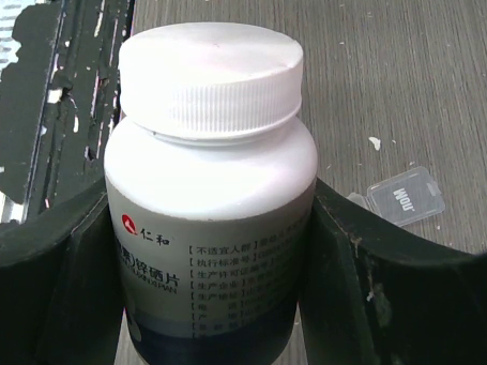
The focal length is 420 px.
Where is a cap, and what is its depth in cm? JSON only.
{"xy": [208, 79], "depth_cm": 7.9}
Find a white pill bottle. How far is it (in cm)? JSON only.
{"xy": [210, 153], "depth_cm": 8.6}
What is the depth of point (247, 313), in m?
0.100
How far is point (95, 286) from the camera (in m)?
0.099
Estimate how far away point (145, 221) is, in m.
0.089
